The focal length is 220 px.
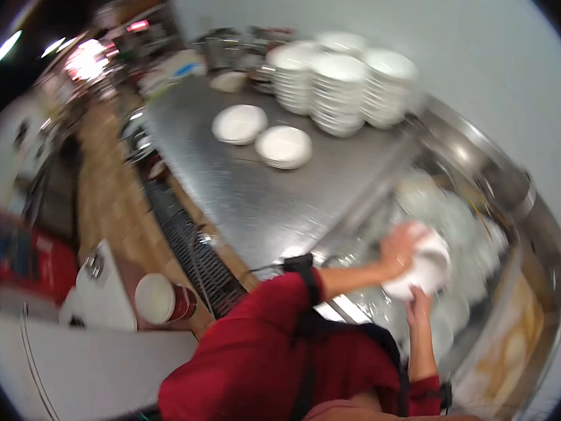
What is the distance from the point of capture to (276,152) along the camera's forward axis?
64.6 cm

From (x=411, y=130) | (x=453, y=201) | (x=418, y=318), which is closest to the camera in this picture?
(x=418, y=318)

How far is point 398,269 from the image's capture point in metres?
0.360

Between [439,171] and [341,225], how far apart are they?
0.412 metres

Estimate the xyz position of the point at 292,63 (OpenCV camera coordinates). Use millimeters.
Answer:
(38, -506, 613)

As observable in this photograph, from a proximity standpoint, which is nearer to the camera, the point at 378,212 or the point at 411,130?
the point at 378,212

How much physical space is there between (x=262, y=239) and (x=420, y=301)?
0.460 meters

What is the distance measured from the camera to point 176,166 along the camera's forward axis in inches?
33.77

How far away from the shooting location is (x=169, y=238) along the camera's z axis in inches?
64.08

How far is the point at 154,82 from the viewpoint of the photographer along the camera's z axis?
165.2 cm

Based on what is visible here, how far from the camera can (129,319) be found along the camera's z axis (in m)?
0.878

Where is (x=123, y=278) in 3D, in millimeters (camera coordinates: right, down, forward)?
(-1245, 524, 1303)

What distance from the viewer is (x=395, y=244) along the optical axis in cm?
38.9

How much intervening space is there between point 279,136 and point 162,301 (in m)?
1.072

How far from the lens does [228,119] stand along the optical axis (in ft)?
2.452

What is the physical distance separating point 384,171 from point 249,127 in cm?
47.8

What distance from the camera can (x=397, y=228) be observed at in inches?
16.57

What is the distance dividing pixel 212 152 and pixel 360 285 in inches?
29.37

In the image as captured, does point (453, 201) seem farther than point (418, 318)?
Yes

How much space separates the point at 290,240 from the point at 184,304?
3.227 ft

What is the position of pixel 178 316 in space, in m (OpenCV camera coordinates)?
(-0.619, 0.634, 1.082)

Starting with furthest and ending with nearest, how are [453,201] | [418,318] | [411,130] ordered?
[411,130] > [453,201] > [418,318]
